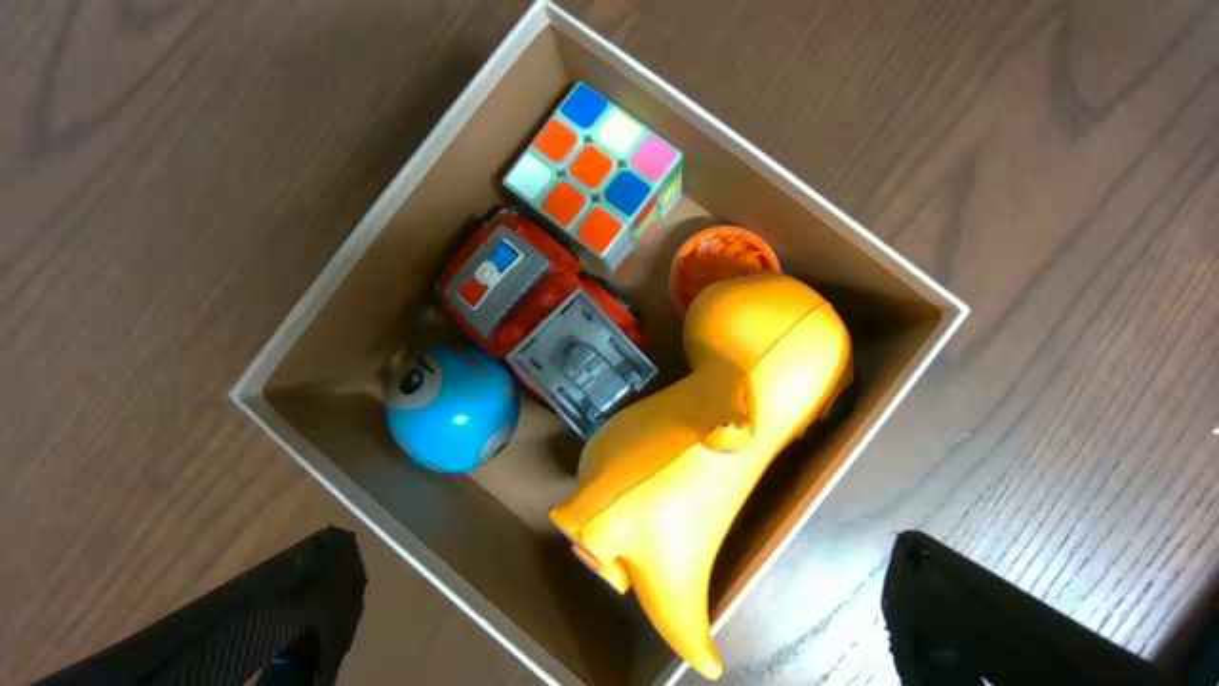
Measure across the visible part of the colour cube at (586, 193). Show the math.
Actual size: about 5.6 cm
Edge pixels: (558, 230), (640, 125)
Size in the image = sqrt((640 - 558)^2 + (230 - 125)^2) = 133 px
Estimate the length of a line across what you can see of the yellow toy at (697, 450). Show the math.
Actual size: about 12.6 cm
Edge pixels: (636, 591), (775, 275)
Size in the image = sqrt((775 - 636)^2 + (591 - 275)^2) = 345 px
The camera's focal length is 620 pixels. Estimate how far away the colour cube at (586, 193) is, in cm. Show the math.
Depth = focal length * actual size / size in the image = 620 * 5.6 / 133 = 26.1 cm
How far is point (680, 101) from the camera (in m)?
0.218
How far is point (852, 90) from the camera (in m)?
0.312
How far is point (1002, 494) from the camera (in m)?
0.295
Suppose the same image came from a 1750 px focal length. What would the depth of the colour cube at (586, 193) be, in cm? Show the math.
Depth = focal length * actual size / size in the image = 1750 * 5.6 / 133 = 73.7 cm
